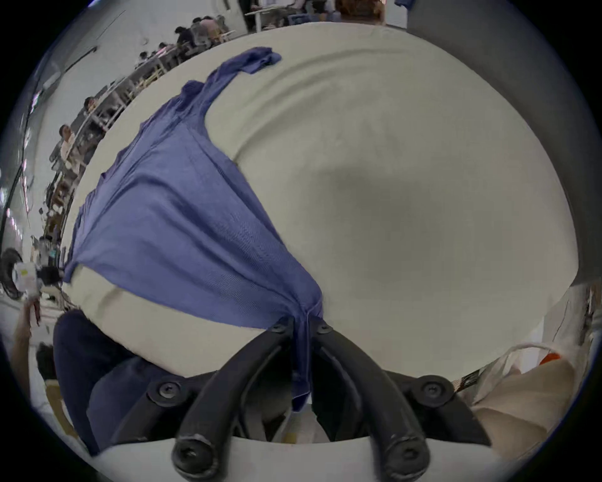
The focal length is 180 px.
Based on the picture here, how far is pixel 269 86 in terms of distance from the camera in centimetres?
22.4

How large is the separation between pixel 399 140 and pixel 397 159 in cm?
3.0

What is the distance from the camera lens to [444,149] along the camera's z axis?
150 millimetres

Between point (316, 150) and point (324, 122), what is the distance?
1.84 inches

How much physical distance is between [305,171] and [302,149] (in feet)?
0.10

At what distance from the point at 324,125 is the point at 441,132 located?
160 millimetres

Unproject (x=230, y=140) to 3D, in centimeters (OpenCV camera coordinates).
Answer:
(-9.1, -13.0, 19.5)

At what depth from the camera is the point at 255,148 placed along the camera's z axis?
18.8 cm

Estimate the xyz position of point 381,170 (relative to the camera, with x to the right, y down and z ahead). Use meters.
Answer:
(0.081, -0.071, 0.159)

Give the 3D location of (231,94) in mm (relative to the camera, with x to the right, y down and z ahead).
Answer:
(-120, -254, 226)

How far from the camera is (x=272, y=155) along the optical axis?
0.18 m

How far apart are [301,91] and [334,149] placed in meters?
0.14

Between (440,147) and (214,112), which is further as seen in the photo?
(214,112)

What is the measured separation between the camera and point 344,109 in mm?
183

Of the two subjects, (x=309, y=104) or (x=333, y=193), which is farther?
(x=309, y=104)

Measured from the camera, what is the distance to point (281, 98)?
206 millimetres

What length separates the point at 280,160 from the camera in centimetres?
17.9

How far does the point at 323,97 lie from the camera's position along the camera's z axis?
0.641 feet

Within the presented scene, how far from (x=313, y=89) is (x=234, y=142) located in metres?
0.14

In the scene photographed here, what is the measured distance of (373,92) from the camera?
0.19m
